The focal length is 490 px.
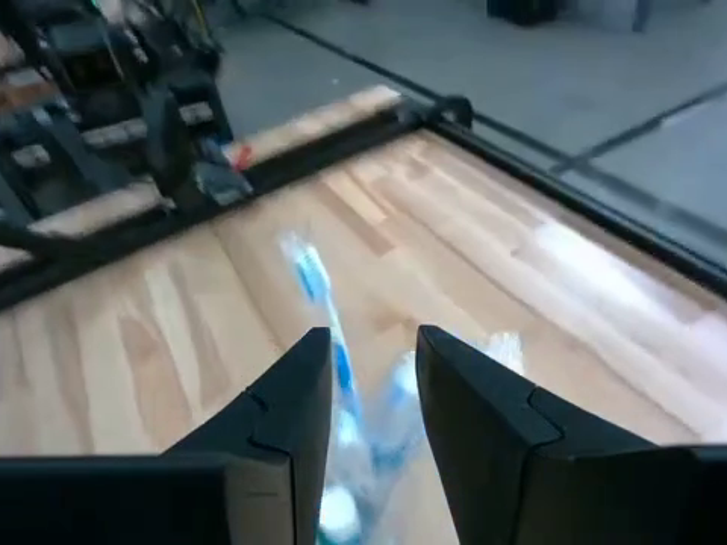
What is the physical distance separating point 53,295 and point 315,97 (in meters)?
2.67

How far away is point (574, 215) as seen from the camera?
0.56 metres

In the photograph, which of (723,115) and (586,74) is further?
(586,74)

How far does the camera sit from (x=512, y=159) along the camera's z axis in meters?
0.63

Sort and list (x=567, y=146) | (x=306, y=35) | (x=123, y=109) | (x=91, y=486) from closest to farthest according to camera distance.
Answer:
(x=91, y=486) < (x=123, y=109) < (x=567, y=146) < (x=306, y=35)

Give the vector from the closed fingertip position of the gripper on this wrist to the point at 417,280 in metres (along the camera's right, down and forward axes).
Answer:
(0.051, -0.009, 0.408)

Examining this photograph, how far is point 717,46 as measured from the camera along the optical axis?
2.77 meters

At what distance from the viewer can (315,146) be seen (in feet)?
2.40

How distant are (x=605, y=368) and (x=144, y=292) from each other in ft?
1.58

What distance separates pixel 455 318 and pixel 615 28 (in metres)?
3.45

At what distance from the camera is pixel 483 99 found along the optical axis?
2728 millimetres

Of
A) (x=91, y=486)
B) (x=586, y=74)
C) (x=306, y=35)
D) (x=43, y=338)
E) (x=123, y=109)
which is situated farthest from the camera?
(x=306, y=35)

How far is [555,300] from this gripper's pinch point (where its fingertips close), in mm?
404

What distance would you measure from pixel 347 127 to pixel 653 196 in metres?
1.64

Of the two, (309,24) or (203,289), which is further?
(309,24)

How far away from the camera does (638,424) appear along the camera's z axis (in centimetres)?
37.5

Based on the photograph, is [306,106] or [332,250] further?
[306,106]

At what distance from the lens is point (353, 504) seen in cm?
26.7

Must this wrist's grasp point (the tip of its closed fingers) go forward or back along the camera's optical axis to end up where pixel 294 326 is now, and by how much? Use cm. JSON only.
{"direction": "forward", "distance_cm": 38.5}

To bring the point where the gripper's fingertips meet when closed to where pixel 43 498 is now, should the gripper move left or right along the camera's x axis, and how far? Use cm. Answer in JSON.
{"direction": "left", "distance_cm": 2.6}

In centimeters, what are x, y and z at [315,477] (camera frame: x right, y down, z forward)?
(-0.8, 3.3, 7.9)

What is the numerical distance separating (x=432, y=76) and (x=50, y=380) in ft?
9.73

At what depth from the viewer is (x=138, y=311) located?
54.3 centimetres

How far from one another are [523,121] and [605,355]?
230.0 cm

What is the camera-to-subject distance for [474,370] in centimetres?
8.3

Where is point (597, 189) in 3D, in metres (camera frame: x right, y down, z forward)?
(0.936, -0.332, 2.023)

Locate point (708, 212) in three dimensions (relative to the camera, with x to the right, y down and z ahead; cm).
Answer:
(124.1, -21.6, 183.5)
